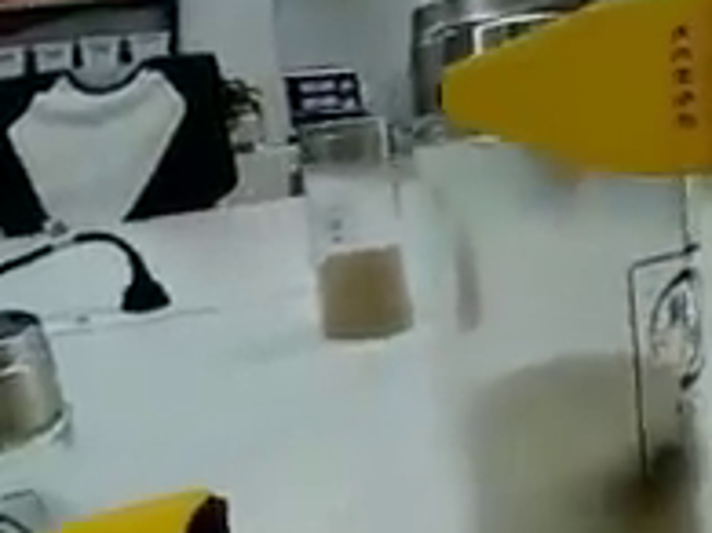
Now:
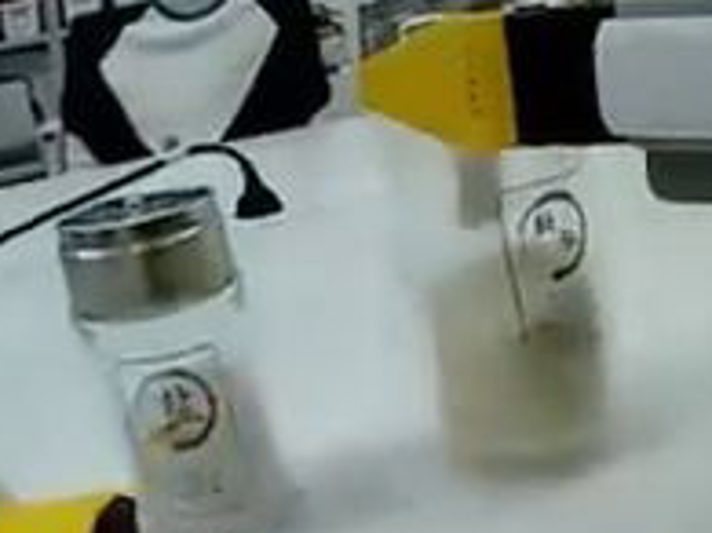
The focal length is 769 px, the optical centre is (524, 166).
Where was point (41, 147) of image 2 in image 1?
out of view
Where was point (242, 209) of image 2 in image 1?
[129, 302]
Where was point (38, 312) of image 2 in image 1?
out of view
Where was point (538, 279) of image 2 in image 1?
moved
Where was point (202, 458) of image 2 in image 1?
out of view
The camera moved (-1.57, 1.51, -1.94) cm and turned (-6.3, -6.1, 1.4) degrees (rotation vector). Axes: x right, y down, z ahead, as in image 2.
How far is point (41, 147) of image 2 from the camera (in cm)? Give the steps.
In image 1: out of view, so can't triangulate
Estimated depth ≈ 389.1 cm
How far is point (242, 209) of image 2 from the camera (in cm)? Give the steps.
In image 1: (129, 302)
Lens distortion: too large to triangulate
Estimated depth ≈ 55.3 cm
